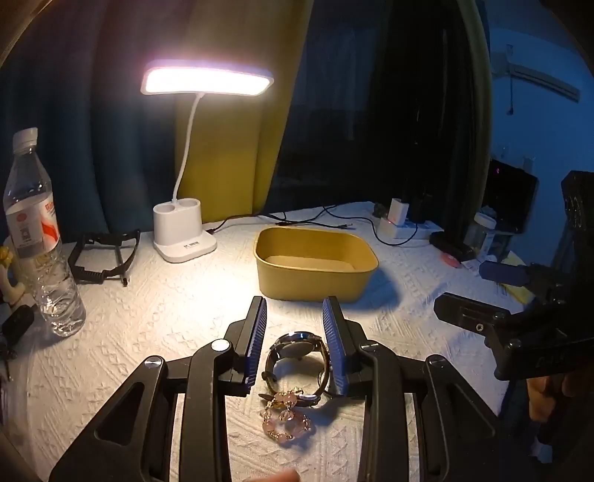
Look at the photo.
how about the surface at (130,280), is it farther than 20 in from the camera no
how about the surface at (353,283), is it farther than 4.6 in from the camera yes
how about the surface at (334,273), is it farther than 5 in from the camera yes
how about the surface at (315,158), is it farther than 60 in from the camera no
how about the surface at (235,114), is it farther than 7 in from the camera yes
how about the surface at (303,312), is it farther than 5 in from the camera yes
